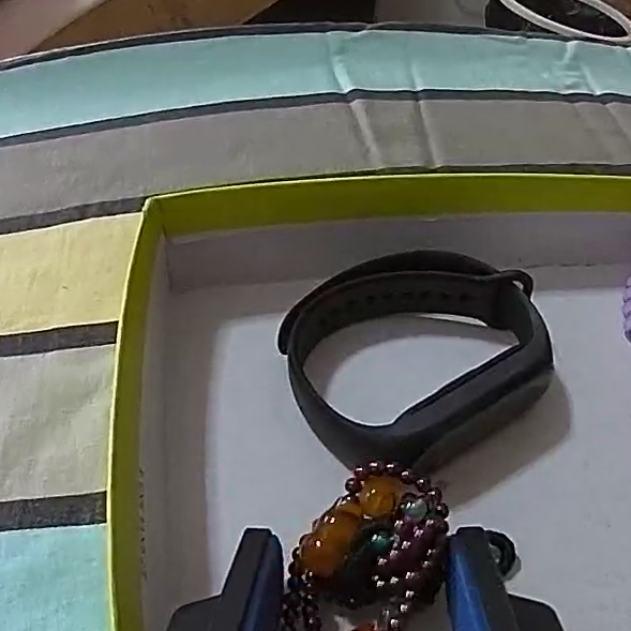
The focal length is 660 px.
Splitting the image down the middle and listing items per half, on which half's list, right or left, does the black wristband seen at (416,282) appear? right
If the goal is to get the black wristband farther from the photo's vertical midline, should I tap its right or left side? left
